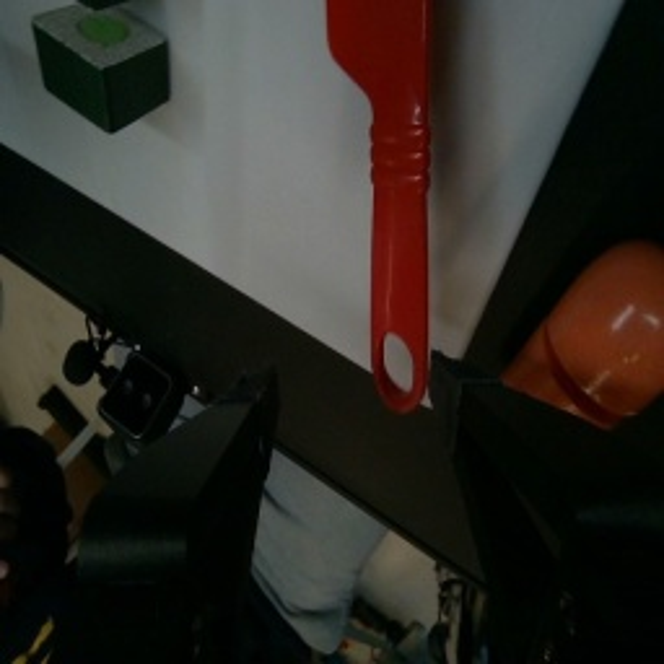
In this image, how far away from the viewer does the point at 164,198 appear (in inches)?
8.92

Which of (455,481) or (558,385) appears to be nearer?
(558,385)

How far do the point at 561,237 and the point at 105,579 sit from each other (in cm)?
15.0

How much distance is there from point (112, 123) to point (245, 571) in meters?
0.145

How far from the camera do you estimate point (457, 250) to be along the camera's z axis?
0.161m

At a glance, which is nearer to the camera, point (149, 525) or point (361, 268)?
point (149, 525)

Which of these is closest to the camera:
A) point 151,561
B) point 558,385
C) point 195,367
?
point 151,561

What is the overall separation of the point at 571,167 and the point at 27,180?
344mm

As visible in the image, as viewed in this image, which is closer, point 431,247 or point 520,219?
point 520,219

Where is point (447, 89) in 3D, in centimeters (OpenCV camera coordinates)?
(3.8, -6.1, 13.5)

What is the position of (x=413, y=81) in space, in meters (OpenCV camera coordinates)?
(0.025, -0.059, 0.127)

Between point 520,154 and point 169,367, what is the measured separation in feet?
0.913

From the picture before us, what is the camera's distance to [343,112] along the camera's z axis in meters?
0.155

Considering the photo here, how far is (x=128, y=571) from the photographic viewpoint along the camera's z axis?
0.227 feet

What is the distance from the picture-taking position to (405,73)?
127mm

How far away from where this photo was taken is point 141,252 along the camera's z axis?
0.264 metres

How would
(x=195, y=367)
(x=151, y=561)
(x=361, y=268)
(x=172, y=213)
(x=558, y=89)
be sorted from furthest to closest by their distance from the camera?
(x=195, y=367) > (x=172, y=213) > (x=361, y=268) > (x=558, y=89) > (x=151, y=561)

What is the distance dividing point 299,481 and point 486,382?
370 mm

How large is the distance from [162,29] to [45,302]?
1.933 m

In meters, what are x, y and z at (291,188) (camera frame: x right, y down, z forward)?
(-0.019, -0.049, 0.183)

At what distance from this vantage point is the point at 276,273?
0.215 meters

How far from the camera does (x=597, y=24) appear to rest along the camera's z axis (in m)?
0.110

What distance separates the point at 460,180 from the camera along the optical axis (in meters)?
0.148
